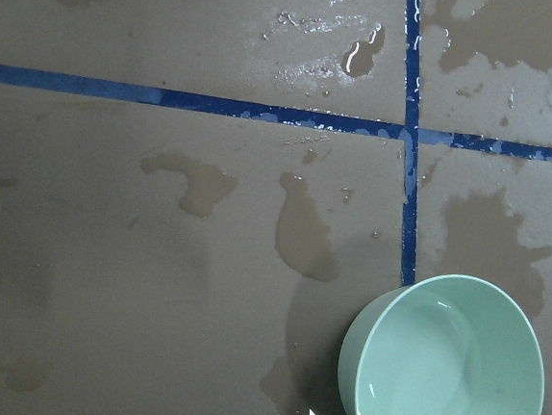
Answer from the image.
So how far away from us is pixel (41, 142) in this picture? 22.5 cm
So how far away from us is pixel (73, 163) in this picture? 22.9 cm
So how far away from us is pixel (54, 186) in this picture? 22.6 cm
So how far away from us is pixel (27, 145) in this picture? 22.3 cm
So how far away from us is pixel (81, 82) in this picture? 23.3 cm
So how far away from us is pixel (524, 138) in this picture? 32.0 cm
